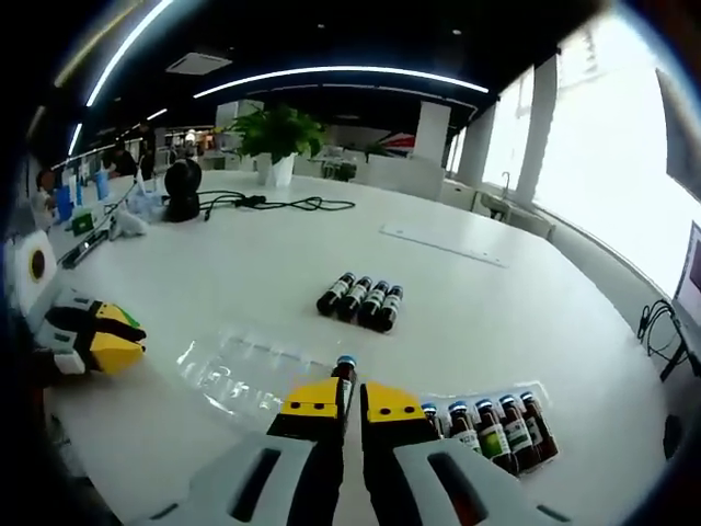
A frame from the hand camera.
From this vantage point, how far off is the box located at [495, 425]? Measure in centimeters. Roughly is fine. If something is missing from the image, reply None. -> 12 centimeters
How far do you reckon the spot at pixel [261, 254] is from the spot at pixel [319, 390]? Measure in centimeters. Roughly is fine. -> 28 centimeters
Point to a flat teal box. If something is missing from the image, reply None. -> None
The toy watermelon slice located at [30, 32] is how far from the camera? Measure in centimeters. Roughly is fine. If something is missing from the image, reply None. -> None
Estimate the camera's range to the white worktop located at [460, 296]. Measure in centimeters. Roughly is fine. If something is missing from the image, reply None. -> 30 centimeters
